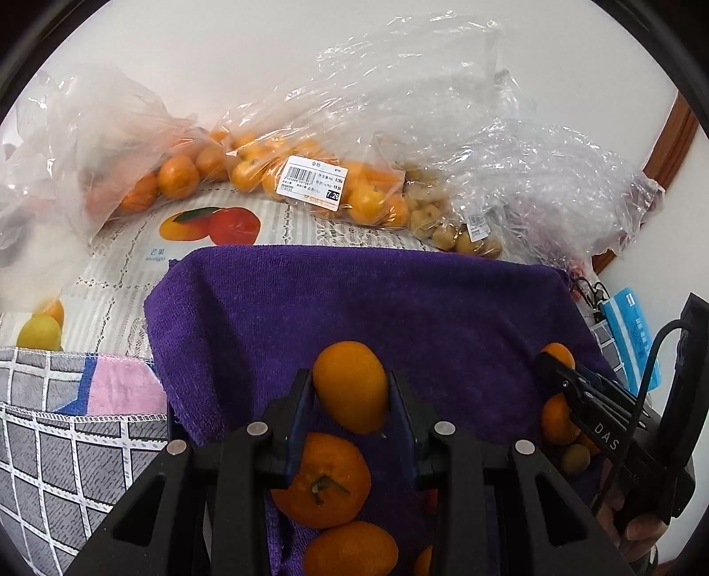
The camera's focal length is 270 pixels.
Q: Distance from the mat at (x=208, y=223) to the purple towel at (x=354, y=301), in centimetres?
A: 13.1 cm
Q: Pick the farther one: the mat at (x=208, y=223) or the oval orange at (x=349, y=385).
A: the mat
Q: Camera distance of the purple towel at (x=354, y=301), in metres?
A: 0.169 m
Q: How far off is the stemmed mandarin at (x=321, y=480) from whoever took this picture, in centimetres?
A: 8.3 cm
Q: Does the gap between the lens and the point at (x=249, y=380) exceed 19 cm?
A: no
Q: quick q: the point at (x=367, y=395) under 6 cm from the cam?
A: no
